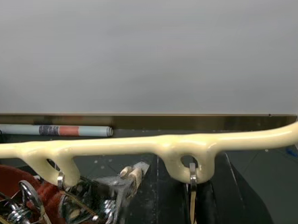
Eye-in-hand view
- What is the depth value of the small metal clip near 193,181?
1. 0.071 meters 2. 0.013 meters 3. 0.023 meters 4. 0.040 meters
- 1
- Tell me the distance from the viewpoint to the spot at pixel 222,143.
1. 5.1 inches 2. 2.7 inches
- 2
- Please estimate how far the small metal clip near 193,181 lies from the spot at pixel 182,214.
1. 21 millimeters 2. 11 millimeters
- 2
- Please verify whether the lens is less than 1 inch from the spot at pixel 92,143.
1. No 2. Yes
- 1
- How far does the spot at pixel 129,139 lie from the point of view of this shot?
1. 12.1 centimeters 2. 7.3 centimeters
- 2
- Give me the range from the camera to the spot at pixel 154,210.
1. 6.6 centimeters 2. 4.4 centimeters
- 1
